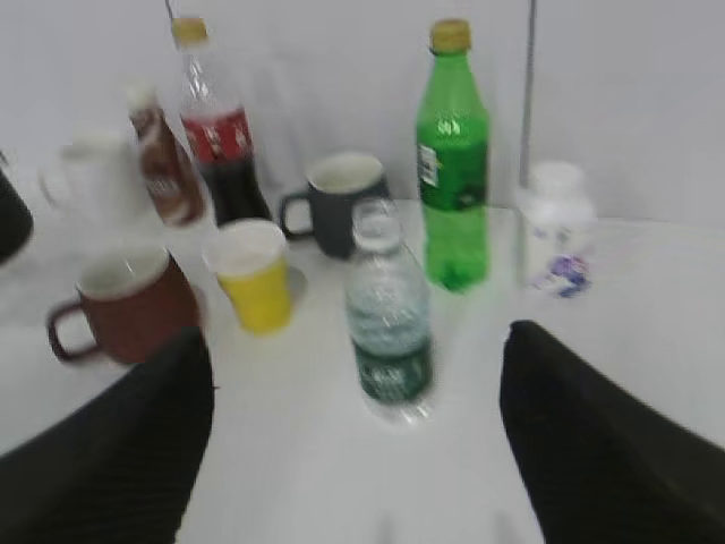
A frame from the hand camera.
how far ahead of the gripper tips is the cestbon at pixel x=389, y=317 along its axis
In inches, please.
Answer:
about 7.9 inches
Please say if the cestbon at pixel x=389, y=317 is on the left or right of the tool.
Answer:
right
